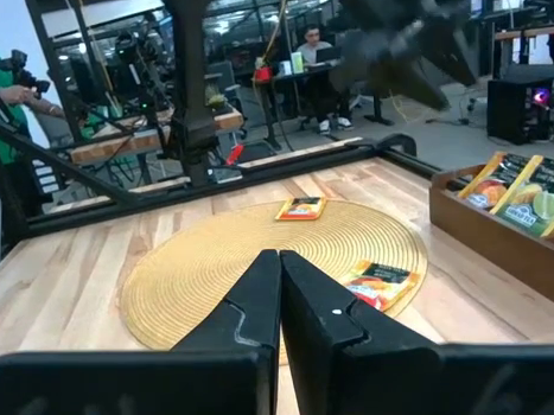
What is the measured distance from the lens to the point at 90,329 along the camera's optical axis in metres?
0.409

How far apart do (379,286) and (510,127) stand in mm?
3330

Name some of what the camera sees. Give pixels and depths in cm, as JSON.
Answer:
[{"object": "tray", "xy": [498, 250], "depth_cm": 39.0}]

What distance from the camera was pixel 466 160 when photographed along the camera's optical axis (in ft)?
9.564

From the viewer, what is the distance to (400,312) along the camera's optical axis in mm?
360

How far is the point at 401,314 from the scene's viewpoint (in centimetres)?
35.9

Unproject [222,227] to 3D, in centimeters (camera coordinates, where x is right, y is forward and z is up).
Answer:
(-8.8, 60.4, -3.1)

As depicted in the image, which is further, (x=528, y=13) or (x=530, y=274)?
(x=528, y=13)

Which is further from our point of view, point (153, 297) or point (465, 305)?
point (153, 297)

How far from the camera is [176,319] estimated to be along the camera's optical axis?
1.312ft

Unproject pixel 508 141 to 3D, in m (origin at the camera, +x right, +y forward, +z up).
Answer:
(1.834, 3.192, 0.525)

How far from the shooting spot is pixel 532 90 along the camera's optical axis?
9.881ft

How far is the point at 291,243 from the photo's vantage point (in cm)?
51.5

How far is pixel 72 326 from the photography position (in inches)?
16.50

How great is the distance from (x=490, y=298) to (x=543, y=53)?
4.043 meters

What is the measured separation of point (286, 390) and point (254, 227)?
0.312 meters

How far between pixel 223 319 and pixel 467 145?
11.652 ft

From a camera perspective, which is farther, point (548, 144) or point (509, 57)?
point (509, 57)
